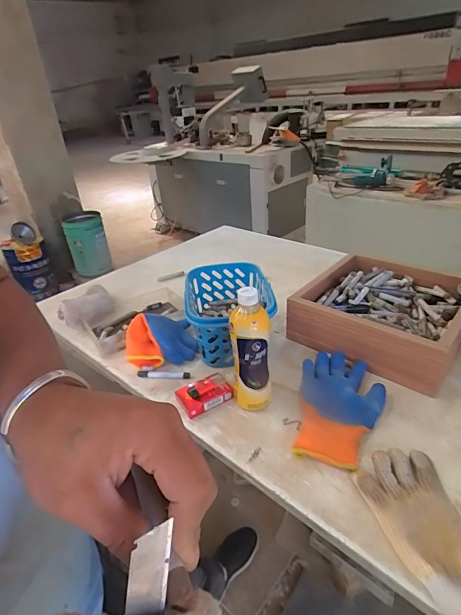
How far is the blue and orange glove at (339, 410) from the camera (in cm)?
61.0
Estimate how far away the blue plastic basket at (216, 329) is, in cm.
76.9
